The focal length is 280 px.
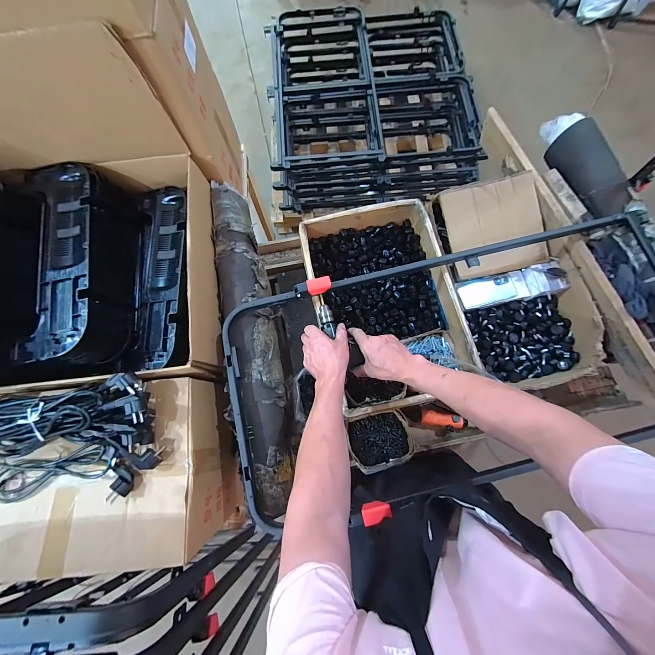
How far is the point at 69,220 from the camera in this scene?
68.1 cm

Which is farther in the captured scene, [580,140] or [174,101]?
[580,140]

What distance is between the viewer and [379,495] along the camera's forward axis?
2.078 ft

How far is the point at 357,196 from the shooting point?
1.66 meters

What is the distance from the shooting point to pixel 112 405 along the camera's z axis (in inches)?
20.13

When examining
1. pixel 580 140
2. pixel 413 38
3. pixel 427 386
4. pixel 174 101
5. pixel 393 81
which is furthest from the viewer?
pixel 413 38

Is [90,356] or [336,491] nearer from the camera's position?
[336,491]

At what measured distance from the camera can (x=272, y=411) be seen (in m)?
0.65

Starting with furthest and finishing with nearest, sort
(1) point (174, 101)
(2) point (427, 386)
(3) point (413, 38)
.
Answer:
(3) point (413, 38) → (1) point (174, 101) → (2) point (427, 386)

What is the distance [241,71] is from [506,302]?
99.14 inches

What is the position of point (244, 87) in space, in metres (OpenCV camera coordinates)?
(-0.593, -1.707, 2.008)

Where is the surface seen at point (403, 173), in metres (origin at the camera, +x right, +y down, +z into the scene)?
(0.456, -0.924, 1.691)

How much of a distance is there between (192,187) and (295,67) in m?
1.76

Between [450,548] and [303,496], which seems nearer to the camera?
[450,548]

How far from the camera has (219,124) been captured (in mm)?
832

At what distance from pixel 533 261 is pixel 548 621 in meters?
0.85

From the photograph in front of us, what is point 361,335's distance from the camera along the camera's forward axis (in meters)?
0.61

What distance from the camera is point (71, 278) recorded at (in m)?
0.62

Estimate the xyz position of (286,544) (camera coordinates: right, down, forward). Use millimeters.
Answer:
(-55, 288, 374)

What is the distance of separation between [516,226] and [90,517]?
1237 millimetres

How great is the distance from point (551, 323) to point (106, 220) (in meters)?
1.21

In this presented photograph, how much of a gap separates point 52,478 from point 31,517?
0.07 meters

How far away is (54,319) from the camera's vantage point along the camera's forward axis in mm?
611
